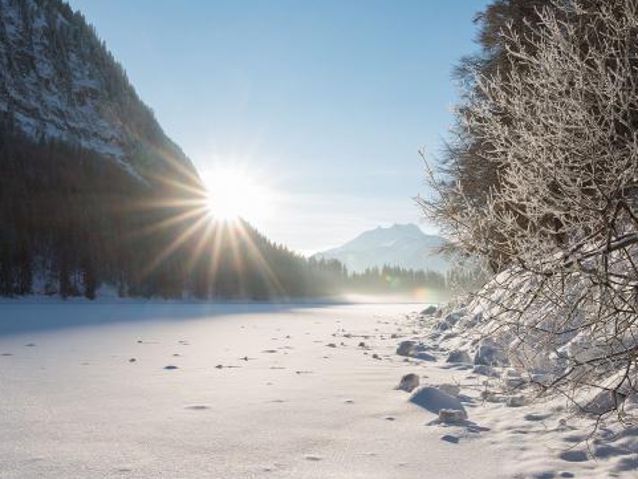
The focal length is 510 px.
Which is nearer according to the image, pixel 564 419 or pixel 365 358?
pixel 564 419

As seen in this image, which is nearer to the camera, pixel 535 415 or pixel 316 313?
pixel 535 415

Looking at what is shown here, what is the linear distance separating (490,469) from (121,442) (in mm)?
3089

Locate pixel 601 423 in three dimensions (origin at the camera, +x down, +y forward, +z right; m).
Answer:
(1.74, 4.88, 2.66)

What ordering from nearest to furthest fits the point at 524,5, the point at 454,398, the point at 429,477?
the point at 429,477, the point at 454,398, the point at 524,5

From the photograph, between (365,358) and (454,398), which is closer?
(454,398)

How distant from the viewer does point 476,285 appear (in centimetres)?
625

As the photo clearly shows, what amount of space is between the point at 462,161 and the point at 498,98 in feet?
50.5

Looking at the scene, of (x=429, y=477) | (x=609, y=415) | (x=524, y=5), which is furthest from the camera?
(x=524, y=5)

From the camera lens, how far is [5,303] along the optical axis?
60.4 meters

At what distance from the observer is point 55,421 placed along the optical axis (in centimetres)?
517

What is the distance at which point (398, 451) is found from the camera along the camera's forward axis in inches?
173

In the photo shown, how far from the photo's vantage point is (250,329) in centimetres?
2248

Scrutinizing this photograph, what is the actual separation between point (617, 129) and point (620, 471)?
3.30 m

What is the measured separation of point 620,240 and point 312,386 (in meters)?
4.91

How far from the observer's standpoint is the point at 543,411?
5671 millimetres

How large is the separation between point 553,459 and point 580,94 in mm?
2917

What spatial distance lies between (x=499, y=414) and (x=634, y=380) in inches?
61.8

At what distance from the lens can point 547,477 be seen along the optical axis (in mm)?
3778

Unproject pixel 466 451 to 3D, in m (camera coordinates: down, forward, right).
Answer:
(1.83, 4.45, 1.27)

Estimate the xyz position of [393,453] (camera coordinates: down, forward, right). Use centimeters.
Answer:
(181, 437, 63)

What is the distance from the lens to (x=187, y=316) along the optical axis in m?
35.1

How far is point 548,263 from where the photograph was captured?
13.9ft
